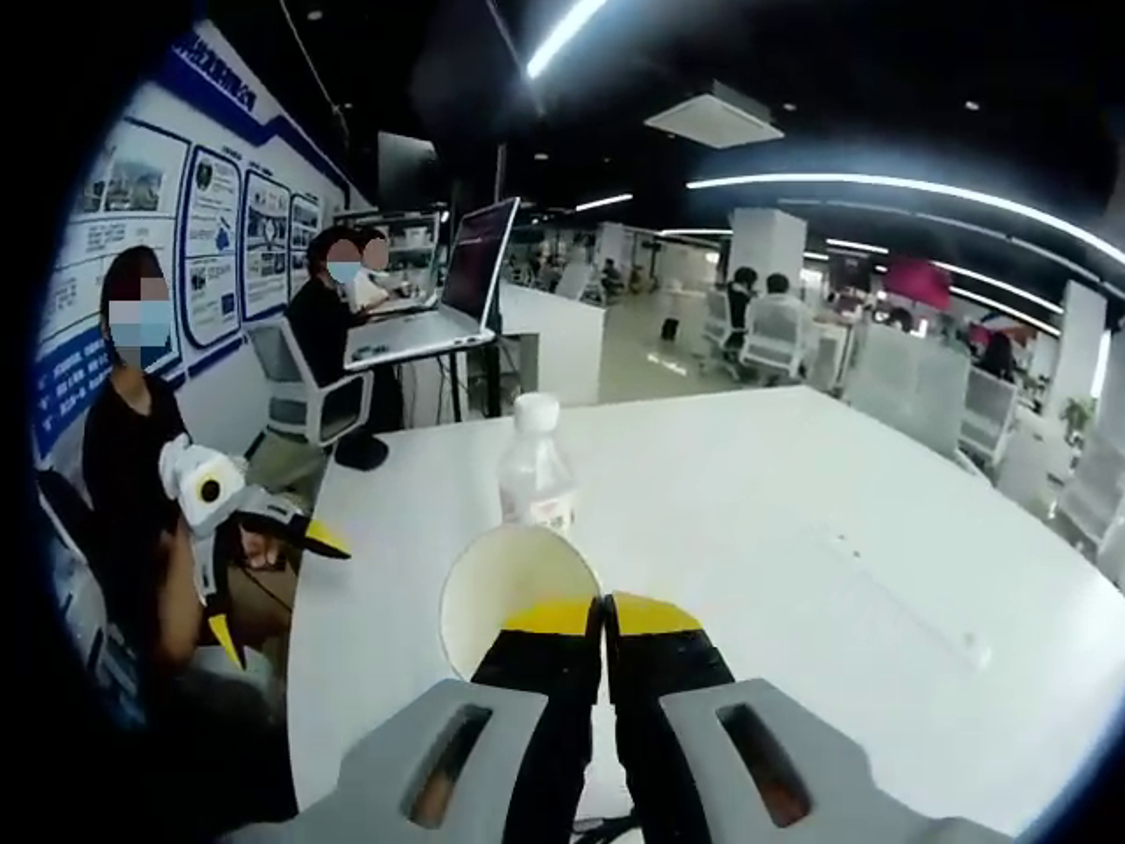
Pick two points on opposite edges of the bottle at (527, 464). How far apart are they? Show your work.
Physical size ≈ 5.0 cm
Endpoints: (500, 464), (566, 464)
Size in pixels = 566 − 500 = 66 px
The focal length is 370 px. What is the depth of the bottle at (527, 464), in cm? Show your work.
Distance from the camera = focal length × physical size ÷ size in pixels = 370 × 5.0 ÷ 66 = 28.0 cm
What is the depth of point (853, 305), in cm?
288.4
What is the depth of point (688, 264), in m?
4.883
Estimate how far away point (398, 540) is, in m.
0.350
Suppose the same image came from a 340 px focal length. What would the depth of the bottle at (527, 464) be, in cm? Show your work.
Distance from the camera = focal length × physical size ÷ size in pixels = 340 × 5.0 ÷ 66 = 25.8 cm
